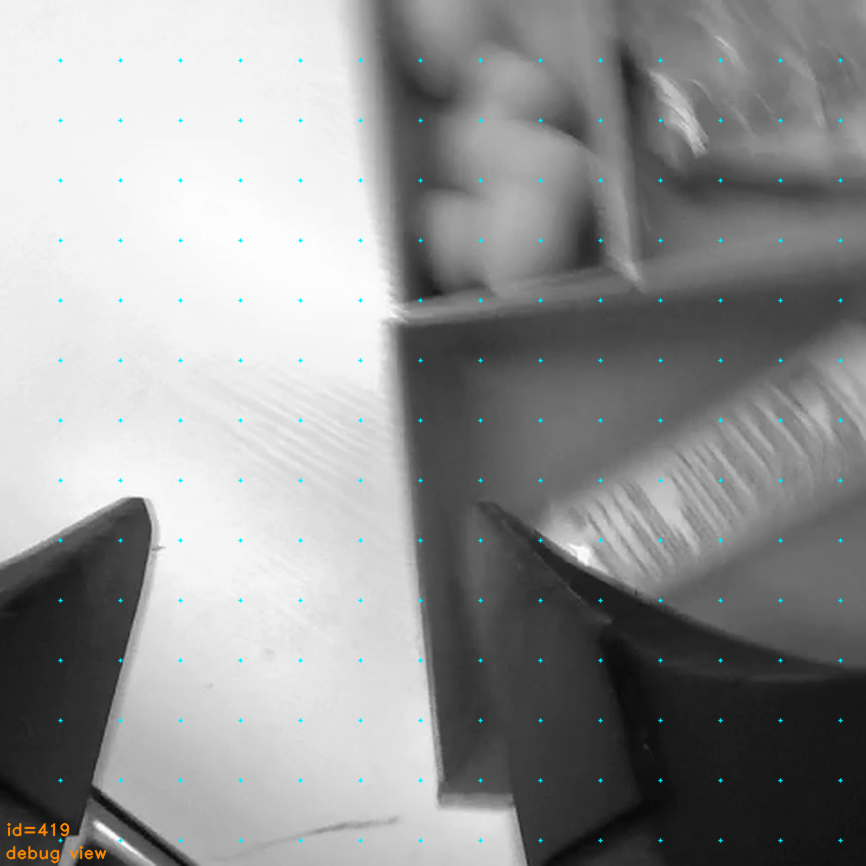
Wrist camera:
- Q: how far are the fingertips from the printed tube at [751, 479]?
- 16.8cm
